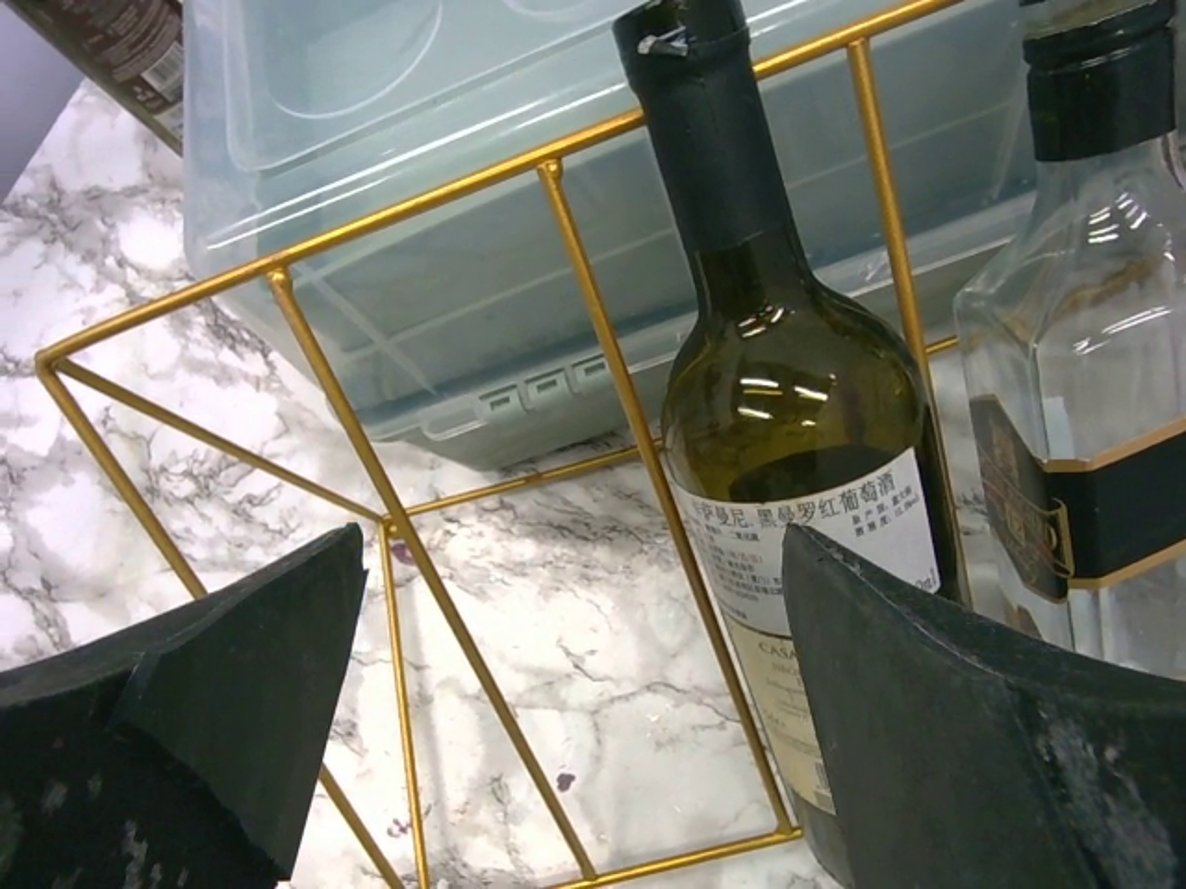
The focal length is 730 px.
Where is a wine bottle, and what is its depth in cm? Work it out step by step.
Location: (797, 408)
Opposite edges: (668, 468), (922, 387)
Apparent size = √((922 − 668)² + (468 − 387)²) = 267 px
Real size ≈ 6.9 cm
Depth = focal length × real size ÷ apparent size = 730 × 6.9 ÷ 267 = 18.9 cm
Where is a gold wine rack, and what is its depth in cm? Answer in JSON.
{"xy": [545, 162], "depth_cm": 19.3}
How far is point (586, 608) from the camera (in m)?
0.364
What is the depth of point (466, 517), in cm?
39.9
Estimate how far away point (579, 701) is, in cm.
35.0
